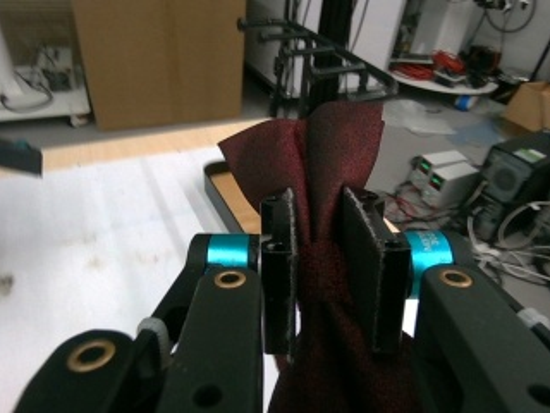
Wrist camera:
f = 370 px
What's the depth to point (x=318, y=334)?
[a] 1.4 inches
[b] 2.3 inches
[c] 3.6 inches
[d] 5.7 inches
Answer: [c]
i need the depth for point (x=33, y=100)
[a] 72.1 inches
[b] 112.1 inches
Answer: [a]
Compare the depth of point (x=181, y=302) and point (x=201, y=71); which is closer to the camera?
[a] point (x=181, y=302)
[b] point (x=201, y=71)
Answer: [a]
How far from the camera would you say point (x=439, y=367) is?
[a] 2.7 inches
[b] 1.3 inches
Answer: [a]
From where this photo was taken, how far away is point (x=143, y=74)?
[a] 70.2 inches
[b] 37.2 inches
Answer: [a]
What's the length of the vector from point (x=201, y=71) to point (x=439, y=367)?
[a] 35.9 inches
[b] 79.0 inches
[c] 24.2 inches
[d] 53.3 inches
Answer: [b]
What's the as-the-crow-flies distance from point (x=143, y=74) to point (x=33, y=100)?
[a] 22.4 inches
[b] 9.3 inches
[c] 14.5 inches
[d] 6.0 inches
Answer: [a]
